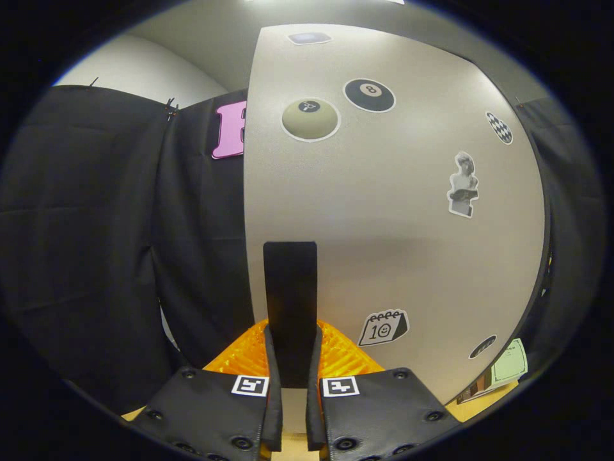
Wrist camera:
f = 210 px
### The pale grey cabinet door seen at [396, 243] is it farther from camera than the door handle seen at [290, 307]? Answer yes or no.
Yes

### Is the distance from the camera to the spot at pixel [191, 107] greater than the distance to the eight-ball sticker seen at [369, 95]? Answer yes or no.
Yes

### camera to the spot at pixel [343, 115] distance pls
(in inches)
6.1 in

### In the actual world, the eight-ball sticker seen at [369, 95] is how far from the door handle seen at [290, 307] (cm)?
21.9 cm

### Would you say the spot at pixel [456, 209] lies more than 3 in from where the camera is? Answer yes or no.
Yes

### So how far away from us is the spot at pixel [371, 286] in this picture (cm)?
16.2 cm

